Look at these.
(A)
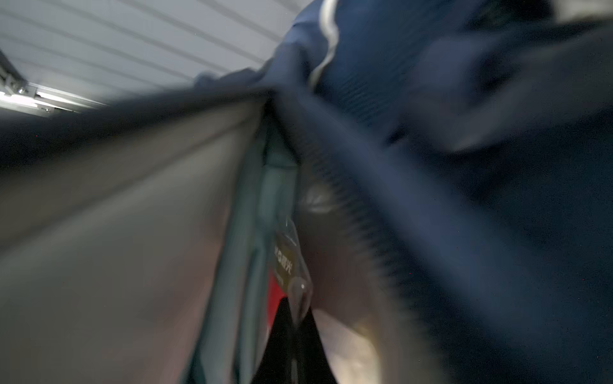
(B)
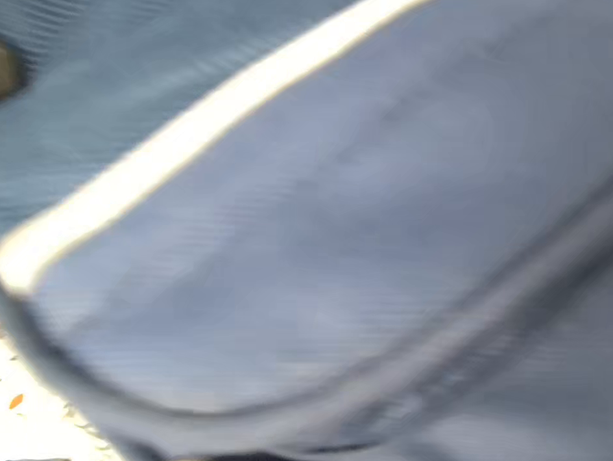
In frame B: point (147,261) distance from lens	7.7 centimetres
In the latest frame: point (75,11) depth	11.2 centimetres
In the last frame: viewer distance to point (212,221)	7.5 centimetres
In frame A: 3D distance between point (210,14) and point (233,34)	4.2 centimetres
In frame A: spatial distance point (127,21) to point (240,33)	17.3 centimetres
